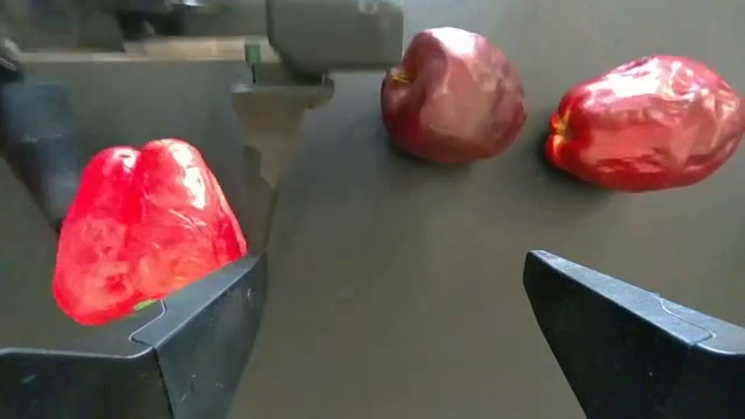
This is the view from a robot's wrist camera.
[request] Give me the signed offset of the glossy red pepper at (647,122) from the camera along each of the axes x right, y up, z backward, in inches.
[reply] (5.6, 1.8, -7.6)
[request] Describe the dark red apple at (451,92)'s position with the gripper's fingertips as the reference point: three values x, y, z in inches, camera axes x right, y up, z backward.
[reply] (1.1, 3.0, -2.9)
